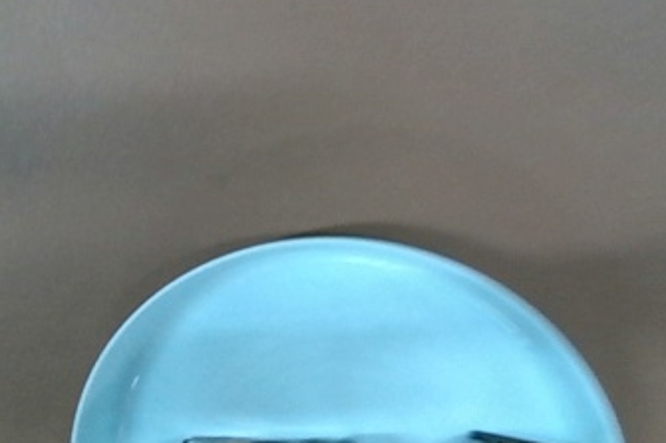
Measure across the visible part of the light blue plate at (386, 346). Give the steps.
True span ≈ 17.9 cm
Opposite edges: (72, 438), (621, 438)
Span in the image = 621 - 72 = 549 px
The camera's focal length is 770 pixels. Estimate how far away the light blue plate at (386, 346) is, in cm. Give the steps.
Distance = focal length × true span / span in the image = 770 × 17.9 / 549 = 25.1 cm
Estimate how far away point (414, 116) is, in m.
0.241
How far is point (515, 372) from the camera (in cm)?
25.2
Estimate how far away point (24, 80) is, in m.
0.255
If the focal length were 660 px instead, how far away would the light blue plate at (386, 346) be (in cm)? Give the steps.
Distance = focal length × true span / span in the image = 660 × 17.9 / 549 = 21.5 cm
